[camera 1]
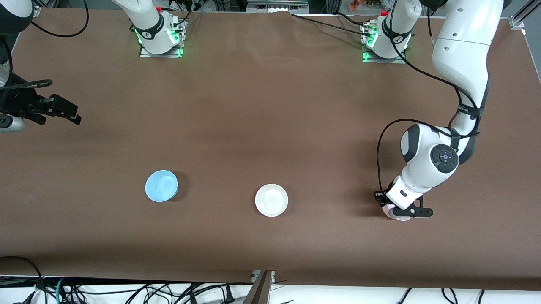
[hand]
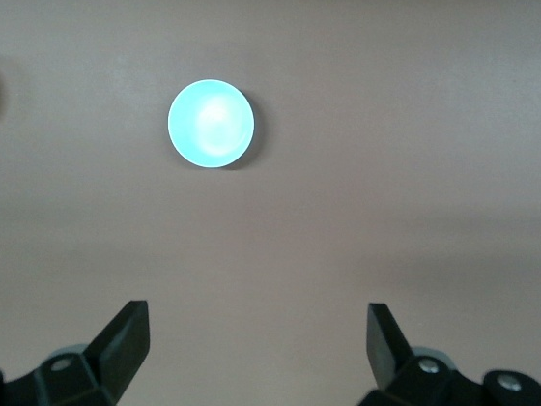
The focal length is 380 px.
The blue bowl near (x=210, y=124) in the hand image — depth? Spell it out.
Fifty-five centimetres
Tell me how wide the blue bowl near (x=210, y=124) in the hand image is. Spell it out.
Twelve centimetres
